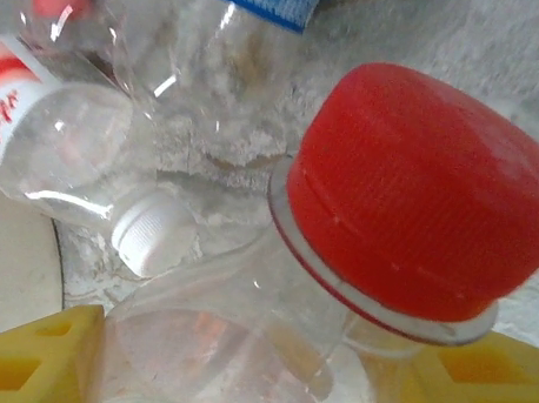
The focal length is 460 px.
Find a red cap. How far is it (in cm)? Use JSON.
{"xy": [433, 206], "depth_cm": 5.2}
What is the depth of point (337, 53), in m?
0.174
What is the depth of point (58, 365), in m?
0.069
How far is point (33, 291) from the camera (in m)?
0.268
